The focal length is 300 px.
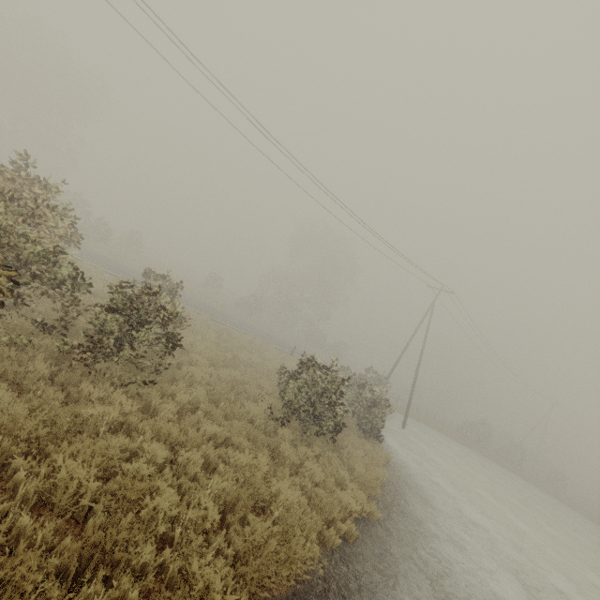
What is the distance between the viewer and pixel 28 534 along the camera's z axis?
314 cm

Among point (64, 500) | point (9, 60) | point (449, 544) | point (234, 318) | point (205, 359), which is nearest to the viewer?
point (64, 500)

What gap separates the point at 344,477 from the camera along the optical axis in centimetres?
877

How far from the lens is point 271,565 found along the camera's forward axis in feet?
14.3

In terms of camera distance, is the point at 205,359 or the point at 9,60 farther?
the point at 9,60

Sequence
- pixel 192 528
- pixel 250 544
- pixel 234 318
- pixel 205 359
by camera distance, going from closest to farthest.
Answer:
pixel 192 528 → pixel 250 544 → pixel 205 359 → pixel 234 318

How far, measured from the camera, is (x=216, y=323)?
20.9 metres

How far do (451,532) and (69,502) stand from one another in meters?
11.4

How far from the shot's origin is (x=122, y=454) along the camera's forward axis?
209 inches

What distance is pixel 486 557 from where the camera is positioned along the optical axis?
9.81 metres

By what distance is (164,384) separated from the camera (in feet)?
24.9

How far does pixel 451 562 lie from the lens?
324 inches

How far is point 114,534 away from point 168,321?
4086 mm

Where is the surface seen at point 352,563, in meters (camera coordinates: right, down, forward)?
(1.06, 5.27, 6.00)

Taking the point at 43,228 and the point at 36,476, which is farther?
the point at 43,228

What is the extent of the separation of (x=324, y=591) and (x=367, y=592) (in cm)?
111

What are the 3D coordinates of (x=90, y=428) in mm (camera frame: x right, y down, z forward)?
(-3686, 2268, 5277)

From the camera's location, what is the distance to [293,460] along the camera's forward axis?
777 centimetres

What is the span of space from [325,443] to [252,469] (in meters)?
4.38

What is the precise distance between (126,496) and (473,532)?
13.0 m

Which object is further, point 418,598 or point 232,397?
point 232,397
